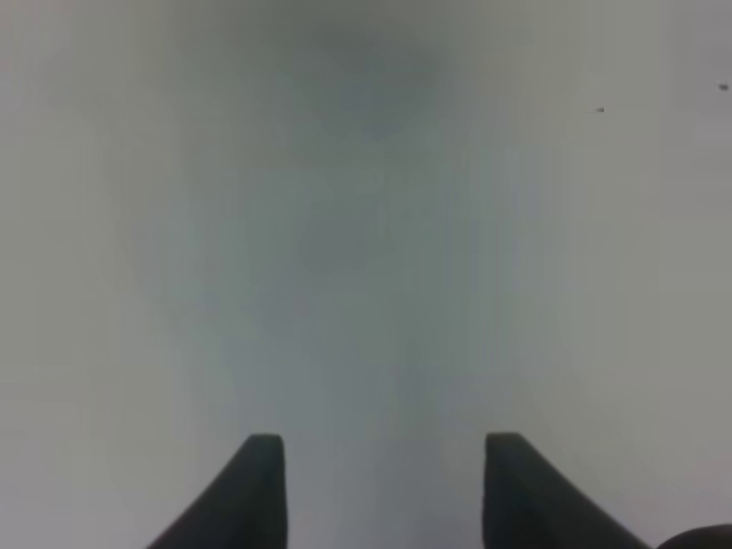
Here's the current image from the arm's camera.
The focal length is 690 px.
what's the real distance the spot at pixel (82, 118) to the spot at pixel (702, 294)
Measure in cm.

I get 33.7 cm.

What's the range from the camera to the spot at pixel (82, 118) (cm)?

35.7 cm.

Between the spot at pixel (710, 215) and the spot at pixel (74, 79), what's the distance (cm)?

About 33.5 cm, straight-line.

What's the range from the camera to the spot at pixel (484, 333) (cm)?

Somewhere near 37.7 cm.

Straight-line distance, the spot at pixel (484, 333) to the spot at pixel (603, 263) (cm)?

I'd say 7.3 cm.

How far does the spot at pixel (710, 215) lie from the point of view of this shot (cm)?

The spot at pixel (710, 215) sits about 36.8 cm away.

distance from camera to the spot at pixel (702, 294) (cm)?

Its depth is about 37.5 cm.

